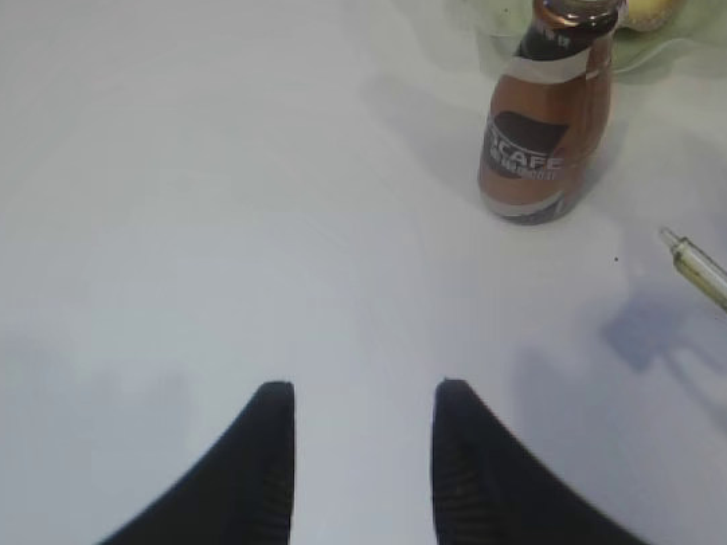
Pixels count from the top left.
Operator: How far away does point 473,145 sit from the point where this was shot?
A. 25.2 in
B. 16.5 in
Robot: B. 16.5 in
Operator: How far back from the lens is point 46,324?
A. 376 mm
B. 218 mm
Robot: A. 376 mm
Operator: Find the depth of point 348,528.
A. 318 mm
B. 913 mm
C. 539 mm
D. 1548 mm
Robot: A. 318 mm
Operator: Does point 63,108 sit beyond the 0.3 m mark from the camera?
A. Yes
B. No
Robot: A. Yes
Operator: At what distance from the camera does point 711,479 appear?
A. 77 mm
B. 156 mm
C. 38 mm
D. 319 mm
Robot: D. 319 mm
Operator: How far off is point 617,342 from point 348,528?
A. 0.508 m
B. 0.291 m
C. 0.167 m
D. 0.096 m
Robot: C. 0.167 m
